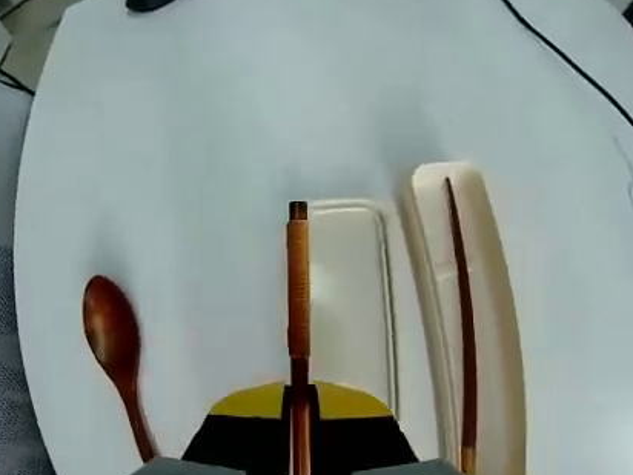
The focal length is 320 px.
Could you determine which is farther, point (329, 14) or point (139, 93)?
point (329, 14)

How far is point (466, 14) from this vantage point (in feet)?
0.877

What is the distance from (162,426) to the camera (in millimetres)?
155

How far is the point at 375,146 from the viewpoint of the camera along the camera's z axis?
21.0cm

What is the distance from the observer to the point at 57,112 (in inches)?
8.29

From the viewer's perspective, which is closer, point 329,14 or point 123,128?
point 123,128

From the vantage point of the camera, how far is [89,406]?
0.153m

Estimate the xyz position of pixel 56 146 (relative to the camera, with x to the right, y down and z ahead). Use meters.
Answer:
(-0.217, -0.078, 0.201)

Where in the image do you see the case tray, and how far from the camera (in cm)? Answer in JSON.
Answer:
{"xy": [480, 328], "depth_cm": 17.3}

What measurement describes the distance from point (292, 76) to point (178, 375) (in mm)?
220

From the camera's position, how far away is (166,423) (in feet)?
0.512

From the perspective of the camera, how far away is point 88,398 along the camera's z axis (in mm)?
154

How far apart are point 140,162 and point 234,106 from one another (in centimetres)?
7.8

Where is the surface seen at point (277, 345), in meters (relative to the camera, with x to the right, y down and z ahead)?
(-0.021, 0.060, 0.174)

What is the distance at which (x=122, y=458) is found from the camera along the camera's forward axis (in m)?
0.145

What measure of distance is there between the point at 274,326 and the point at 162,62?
0.763 ft

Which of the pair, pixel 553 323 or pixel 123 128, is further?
pixel 123 128

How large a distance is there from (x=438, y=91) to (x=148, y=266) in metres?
0.247
